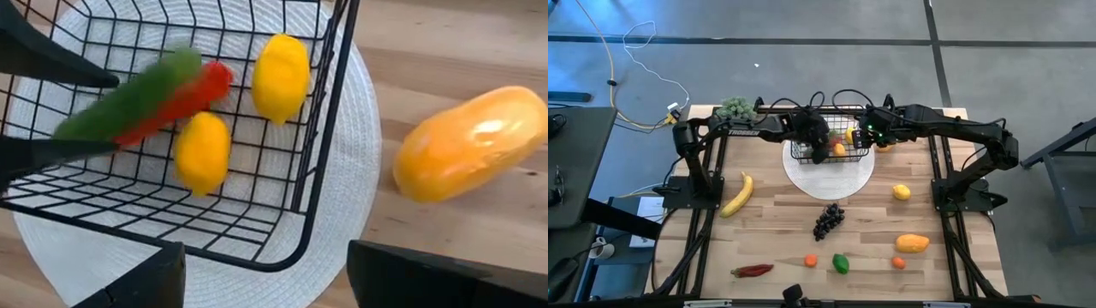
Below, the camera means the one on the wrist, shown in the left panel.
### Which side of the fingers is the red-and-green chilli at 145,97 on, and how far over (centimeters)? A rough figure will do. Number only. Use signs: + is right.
-8

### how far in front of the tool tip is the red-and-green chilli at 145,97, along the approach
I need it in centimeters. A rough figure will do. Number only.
18

